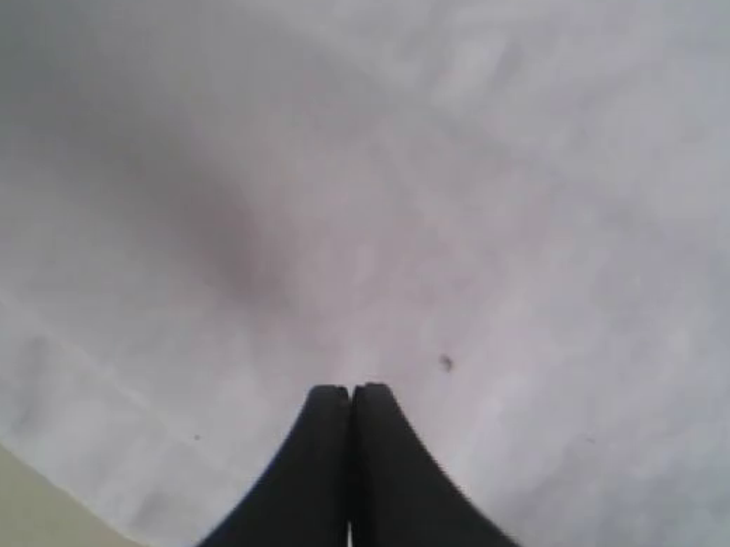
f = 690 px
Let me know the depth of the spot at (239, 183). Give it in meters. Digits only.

0.157

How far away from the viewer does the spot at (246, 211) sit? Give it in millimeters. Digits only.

158

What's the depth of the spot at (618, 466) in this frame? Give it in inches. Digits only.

5.8

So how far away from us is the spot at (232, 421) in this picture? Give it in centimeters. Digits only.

17.4

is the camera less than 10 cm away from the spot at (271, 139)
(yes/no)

no

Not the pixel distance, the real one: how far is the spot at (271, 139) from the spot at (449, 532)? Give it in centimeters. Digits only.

10.0

